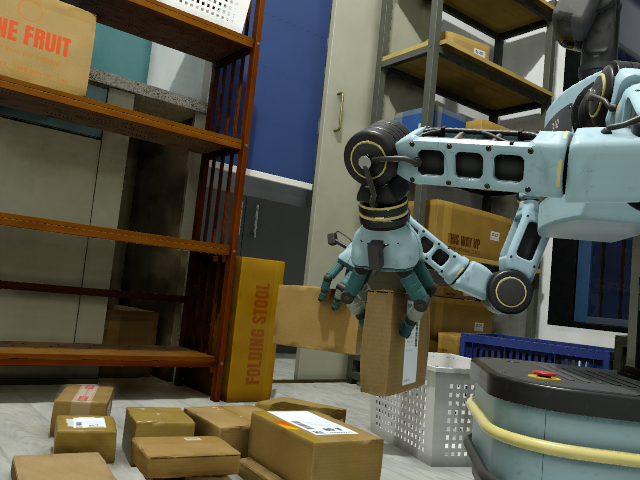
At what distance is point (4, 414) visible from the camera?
4.428ft

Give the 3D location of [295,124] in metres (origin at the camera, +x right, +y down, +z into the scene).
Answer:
(-0.097, -0.459, 2.404)

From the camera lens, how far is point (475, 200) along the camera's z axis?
2982mm

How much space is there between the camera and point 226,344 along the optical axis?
177.4 centimetres

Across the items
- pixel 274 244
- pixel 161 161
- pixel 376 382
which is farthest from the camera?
pixel 274 244

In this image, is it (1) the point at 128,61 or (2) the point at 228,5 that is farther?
(1) the point at 128,61

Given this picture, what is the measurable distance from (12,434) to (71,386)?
179 mm

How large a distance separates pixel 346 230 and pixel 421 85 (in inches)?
29.73

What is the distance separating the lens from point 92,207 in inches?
72.10

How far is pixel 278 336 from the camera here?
1.342 m

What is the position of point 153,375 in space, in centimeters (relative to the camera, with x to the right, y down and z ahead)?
(-57.2, 46.6, 207.7)

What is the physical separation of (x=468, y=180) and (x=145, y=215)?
188.9 centimetres

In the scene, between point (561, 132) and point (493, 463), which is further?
point (493, 463)

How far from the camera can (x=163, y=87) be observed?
2364 mm

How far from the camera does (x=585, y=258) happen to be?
2.580 metres

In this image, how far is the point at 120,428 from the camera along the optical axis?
1330 mm

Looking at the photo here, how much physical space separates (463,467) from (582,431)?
529mm

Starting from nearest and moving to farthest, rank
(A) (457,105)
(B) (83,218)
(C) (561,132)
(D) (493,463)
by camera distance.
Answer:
(C) (561,132) → (D) (493,463) → (B) (83,218) → (A) (457,105)

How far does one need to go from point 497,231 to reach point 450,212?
31.1cm

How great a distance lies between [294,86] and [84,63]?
1.012 m

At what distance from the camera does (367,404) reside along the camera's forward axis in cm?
194.8

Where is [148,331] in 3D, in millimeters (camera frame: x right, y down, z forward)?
(-578, 309, 2038)
